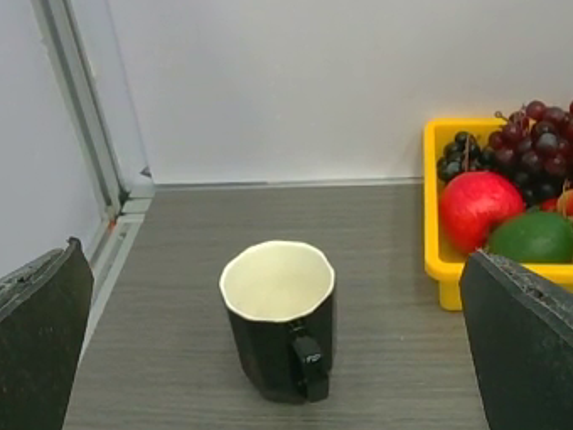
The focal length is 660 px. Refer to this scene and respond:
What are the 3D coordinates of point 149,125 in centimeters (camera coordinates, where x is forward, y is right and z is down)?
(76.6, -15.9, -10.4)

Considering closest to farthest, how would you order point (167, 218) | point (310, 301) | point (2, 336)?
point (2, 336)
point (310, 301)
point (167, 218)

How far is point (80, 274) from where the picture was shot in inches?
5.62

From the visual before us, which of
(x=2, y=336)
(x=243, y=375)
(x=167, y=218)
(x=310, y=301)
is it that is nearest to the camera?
(x=2, y=336)

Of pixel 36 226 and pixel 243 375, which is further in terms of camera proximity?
pixel 36 226

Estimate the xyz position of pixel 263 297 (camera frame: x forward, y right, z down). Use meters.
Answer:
(0.520, -0.018, 0.064)

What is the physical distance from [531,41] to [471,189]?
18.3cm

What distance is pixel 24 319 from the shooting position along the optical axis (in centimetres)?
11.1

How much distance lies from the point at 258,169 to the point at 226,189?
4.6 centimetres

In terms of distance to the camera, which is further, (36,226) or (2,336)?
(36,226)

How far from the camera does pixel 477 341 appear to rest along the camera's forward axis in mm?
141

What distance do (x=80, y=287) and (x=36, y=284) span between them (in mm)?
24

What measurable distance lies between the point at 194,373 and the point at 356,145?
32.5 cm

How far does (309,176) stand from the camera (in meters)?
0.780

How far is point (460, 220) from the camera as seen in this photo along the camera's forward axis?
0.599 m

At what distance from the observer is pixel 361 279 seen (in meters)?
0.629

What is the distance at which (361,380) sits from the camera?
53.6cm

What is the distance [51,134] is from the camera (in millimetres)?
688

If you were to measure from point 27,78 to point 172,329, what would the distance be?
0.284 meters

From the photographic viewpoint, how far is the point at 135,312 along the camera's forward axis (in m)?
0.625

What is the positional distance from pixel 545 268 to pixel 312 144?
31.7 cm

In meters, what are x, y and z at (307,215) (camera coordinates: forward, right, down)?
(0.716, 0.023, 0.000)

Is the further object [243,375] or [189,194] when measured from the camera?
[189,194]
